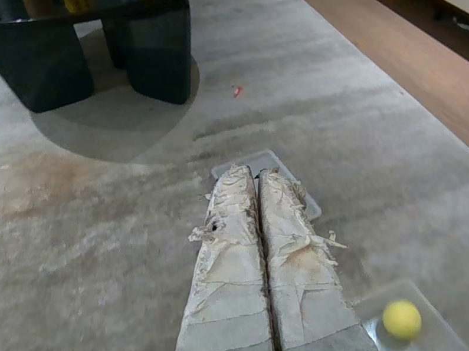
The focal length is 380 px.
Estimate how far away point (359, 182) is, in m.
0.983
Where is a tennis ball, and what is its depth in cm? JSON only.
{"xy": [402, 321], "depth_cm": 67.8}
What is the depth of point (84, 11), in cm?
77.7
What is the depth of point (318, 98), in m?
1.254
